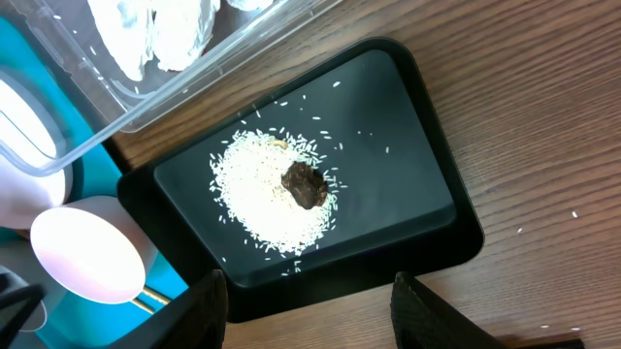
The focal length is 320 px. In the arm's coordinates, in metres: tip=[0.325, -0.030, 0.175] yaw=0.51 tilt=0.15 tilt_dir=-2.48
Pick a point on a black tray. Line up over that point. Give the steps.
Black tray: at (408, 229)
Going straight down, the gripper lands at: (342, 120)
Offset right in the picture ≈ 0.066 m
Offset up in the picture ≈ -0.098 m
Picture right, in the arm's axes = (cos(yaw), sin(yaw)) = (cos(0.51), sin(0.51)) = (0.873, 0.488)
Picture up, in the arm's axes = (-sin(yaw), cos(yaw)) = (-0.488, 0.873)
Move = offset right × picture right + offset up × picture up = 0.066 × (0.873, 0.488) + (-0.098) × (-0.488, 0.873) = (0.105, -0.053) m
New position = tip + move = (0.325, -0.030) + (0.105, -0.053) = (0.430, -0.083) m
Distance to move = √(0.105² + (-0.053)²) = 0.118 m
Already lined up (within 0.02 m)? 0.118 ≥ 0.02, so no
